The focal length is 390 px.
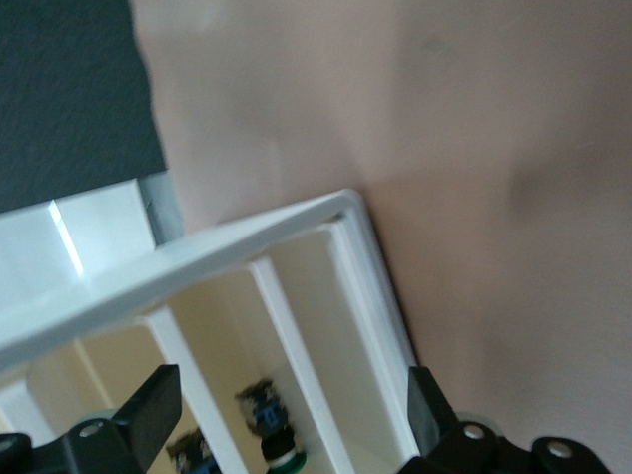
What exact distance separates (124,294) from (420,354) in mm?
215

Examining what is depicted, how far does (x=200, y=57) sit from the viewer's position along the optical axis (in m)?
0.409

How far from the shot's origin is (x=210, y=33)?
37.7 centimetres

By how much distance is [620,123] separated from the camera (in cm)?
15.0

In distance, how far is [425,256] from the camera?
25.8cm

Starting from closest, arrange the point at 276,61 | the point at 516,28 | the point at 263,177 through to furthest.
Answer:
the point at 516,28
the point at 276,61
the point at 263,177

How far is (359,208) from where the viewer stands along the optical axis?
0.915ft

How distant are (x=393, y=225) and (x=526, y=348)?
11.1 centimetres

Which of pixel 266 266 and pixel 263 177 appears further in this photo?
pixel 263 177

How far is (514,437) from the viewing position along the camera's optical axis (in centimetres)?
25.1

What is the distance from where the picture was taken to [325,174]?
31.1 cm

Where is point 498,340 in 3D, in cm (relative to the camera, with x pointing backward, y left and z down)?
(-23.3, -11.2, 6.3)

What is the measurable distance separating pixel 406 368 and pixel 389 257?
0.089m

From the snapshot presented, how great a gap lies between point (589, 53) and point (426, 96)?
79 millimetres

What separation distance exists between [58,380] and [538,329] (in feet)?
0.873

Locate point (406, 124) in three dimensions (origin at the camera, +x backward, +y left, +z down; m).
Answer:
(-0.232, -0.054, -0.068)

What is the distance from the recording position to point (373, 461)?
1.202ft

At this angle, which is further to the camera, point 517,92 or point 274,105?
point 274,105

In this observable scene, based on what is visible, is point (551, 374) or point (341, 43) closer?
point (551, 374)

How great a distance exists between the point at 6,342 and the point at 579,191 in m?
0.263

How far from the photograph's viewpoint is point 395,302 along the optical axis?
0.299m

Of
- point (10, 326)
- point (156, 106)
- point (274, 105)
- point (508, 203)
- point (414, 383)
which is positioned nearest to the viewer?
point (414, 383)

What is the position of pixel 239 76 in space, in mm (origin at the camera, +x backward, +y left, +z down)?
(-362, 72, -150)
